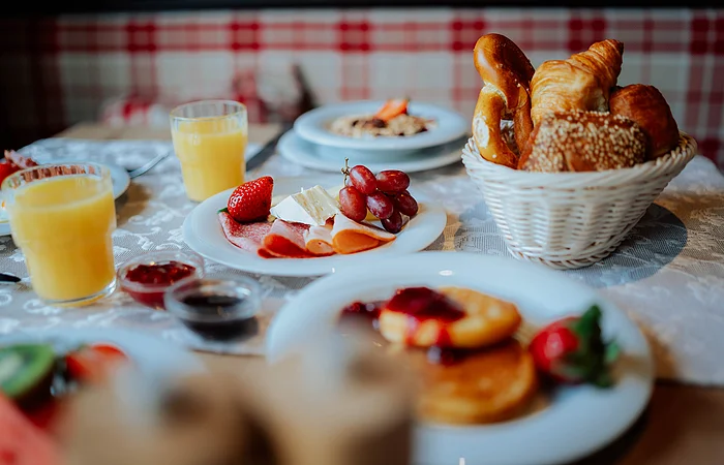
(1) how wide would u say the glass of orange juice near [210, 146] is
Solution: 7.3 cm.
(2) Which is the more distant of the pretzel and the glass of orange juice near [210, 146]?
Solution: The glass of orange juice.
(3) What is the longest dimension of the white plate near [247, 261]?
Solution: 22.3 cm.
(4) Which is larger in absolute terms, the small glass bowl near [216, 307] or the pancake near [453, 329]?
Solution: The pancake.
